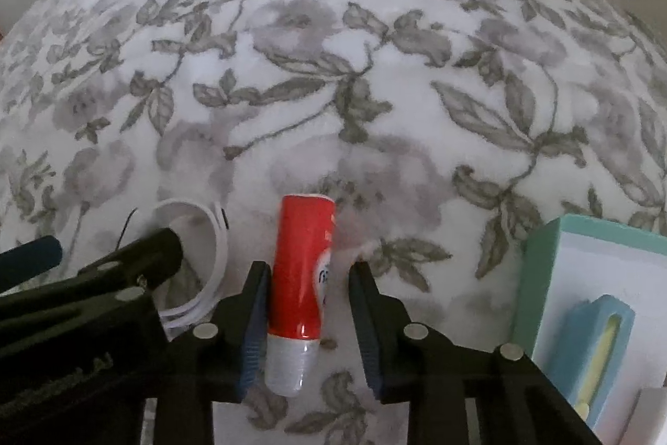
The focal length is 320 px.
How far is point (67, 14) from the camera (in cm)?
31.1
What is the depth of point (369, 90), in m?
0.16
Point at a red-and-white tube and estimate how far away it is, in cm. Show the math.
Location: (305, 229)
Edges: (270, 291), (324, 298)
Size in pixels = √((324 - 270)² + (298 - 291)²) = 54 px
Actual size ≈ 1.8 cm
Depth = focal length · actual size / size in pixels = 320 · 1.8 / 54 = 10.7 cm
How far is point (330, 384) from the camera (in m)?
0.11
